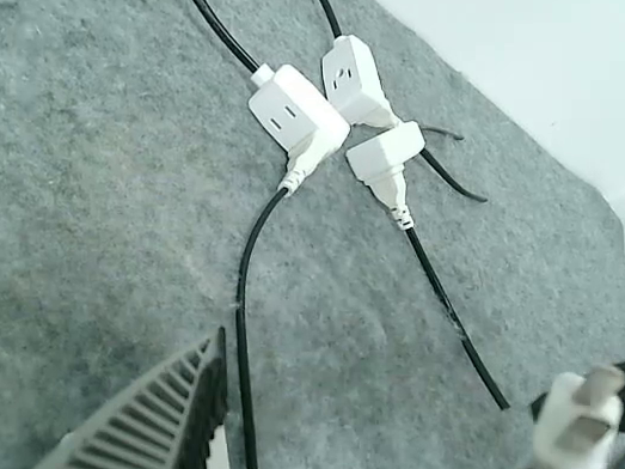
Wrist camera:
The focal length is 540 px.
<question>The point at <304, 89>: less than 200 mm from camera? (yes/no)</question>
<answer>no</answer>
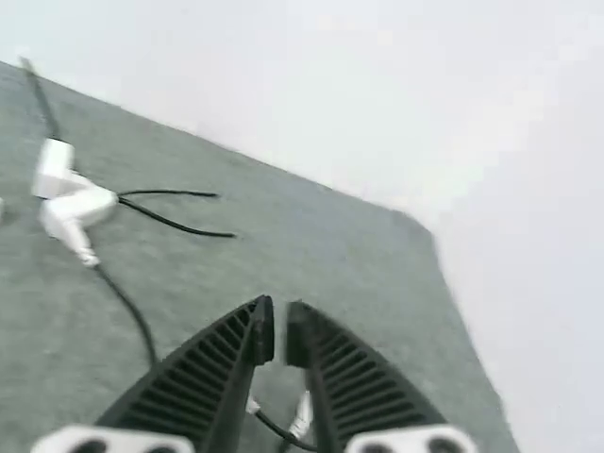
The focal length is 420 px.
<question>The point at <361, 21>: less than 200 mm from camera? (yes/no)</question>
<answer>no</answer>
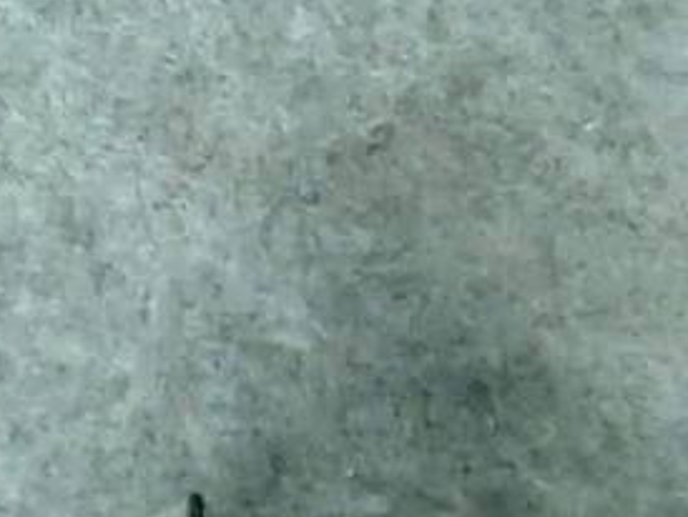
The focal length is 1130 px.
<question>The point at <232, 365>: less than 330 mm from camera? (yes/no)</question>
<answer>yes</answer>
